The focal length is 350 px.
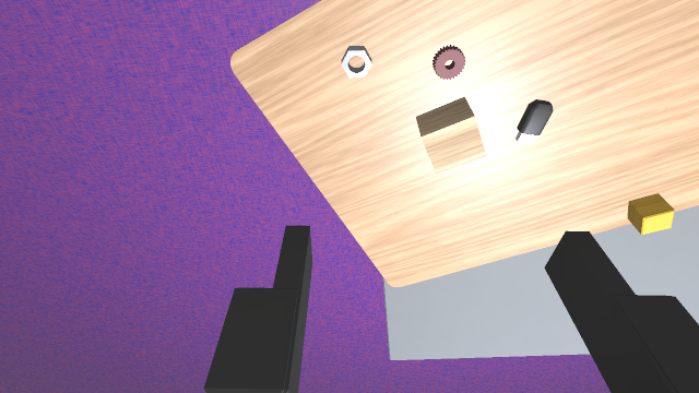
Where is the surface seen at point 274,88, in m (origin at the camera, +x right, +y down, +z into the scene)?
(-0.078, -0.112, 0.365)

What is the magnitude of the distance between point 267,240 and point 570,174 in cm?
143.7

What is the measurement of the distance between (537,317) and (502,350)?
0.134 metres

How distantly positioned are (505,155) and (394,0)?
0.216m

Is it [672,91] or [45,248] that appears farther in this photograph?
[45,248]

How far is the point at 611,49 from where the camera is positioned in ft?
1.094

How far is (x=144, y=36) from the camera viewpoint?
1.082 m

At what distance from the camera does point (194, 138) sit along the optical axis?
1316 mm

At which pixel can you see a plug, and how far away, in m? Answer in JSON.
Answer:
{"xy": [533, 120], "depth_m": 0.367}

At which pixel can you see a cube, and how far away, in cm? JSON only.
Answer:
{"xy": [650, 214], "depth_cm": 42.9}

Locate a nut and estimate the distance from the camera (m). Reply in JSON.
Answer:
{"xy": [359, 70], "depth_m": 0.342}

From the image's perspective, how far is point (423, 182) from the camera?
44.2cm

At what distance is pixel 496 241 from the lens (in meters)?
0.510

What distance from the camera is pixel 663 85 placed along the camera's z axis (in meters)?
0.355

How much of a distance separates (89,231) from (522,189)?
1.905 metres

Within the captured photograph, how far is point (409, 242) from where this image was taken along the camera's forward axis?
515 millimetres

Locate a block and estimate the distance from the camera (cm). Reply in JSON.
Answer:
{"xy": [451, 135], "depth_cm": 34.9}

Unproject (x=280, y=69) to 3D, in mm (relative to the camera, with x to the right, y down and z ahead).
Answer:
(-69, -127, 352)

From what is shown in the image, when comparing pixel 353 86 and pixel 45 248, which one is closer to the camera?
pixel 353 86

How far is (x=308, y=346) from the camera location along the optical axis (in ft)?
7.745

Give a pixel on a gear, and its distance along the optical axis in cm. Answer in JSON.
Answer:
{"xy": [447, 56], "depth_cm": 33.0}

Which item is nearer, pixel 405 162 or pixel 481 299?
pixel 405 162
